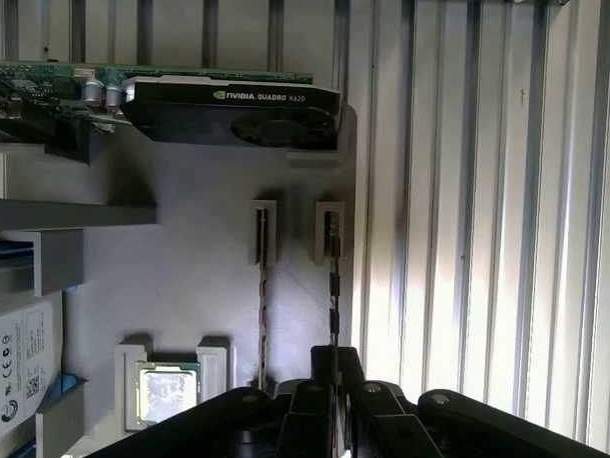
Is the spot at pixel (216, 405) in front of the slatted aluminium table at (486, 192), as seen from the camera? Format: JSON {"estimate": true}
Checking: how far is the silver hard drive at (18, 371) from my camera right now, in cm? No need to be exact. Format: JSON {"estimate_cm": 20}
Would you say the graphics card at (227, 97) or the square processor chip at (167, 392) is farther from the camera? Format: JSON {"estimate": "square processor chip"}
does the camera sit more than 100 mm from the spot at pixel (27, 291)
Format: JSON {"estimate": true}
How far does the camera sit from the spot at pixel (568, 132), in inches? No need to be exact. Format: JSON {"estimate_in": 9}
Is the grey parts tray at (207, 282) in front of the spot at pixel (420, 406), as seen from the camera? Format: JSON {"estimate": false}
